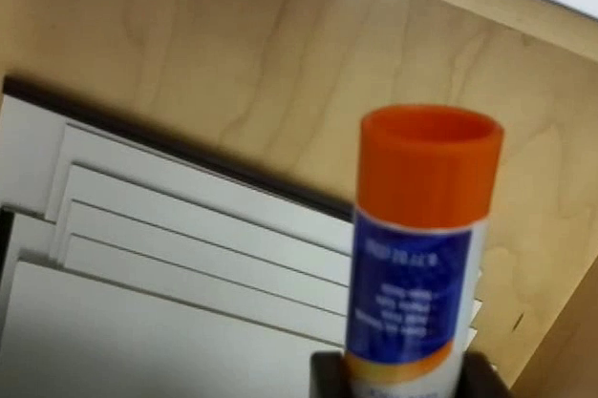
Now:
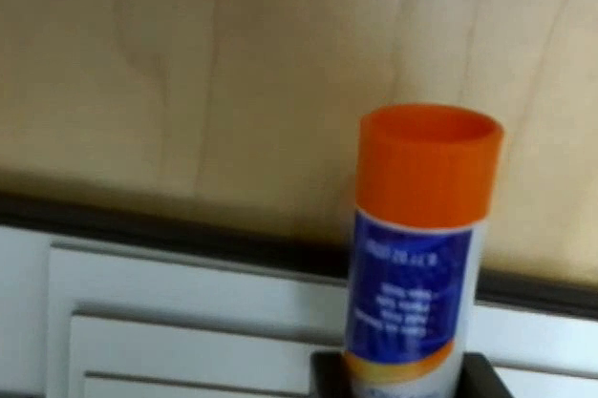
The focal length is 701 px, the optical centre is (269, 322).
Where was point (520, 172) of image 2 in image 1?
[326, 132]
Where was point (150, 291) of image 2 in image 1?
[117, 159]
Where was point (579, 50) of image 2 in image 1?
[360, 73]
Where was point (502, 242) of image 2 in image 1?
[315, 171]
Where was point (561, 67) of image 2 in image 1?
[350, 80]
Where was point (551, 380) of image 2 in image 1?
[331, 253]
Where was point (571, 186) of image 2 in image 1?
[353, 146]
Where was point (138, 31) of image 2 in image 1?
[134, 19]
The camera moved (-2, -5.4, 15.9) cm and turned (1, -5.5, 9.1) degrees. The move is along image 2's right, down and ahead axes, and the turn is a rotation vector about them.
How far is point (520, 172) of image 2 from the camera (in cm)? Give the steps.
Same point in image 1: (326, 132)
Lens distortion: small
With the camera's turn undone = (326, 132) rotated by (-1, 5.5, -9.1) degrees = (364, 131)
Parallax in x = 364 - 520 = -156 px
Pixels from centre = 364 - 269 = 95 px
Depth = (focal length * move right - pixels from centre * move ahead) / parallax = (701 * (-2) - 95 * 15.9) / (-156) = (-1402 - 1510.5) / (-156) = -2912.5 / (-156) = 18.7 cm
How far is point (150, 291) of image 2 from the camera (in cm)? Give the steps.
Same point in image 1: (117, 159)
Lens distortion: small
With the camera's turn undone = (117, 159) rotated by (-1, 5.5, -9.1) degrees = (164, 195)
Parallax in y = 195 - 291 = -96 px
Pixels from centre = 195 - 322 = -127 px
Depth = (focal length * move down - pixels from centre * move ahead) / parallax = (701 * (-5.4) - (-127) * 15.9) / (-96) = (-3785.4 - (-2019.3)) / (-96) = -1766.1 / (-96) = 18.4 cm
